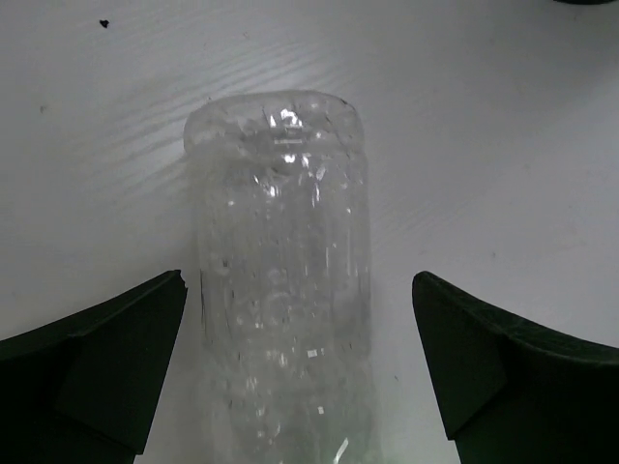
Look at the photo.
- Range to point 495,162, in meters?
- About 0.206 meters from the camera.
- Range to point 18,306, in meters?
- About 0.140 meters from the camera.
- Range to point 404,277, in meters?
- About 0.192 meters from the camera.
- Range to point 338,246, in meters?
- About 0.179 meters from the camera.
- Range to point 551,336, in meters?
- About 0.081 meters from the camera.
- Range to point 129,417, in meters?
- About 0.106 meters from the camera.
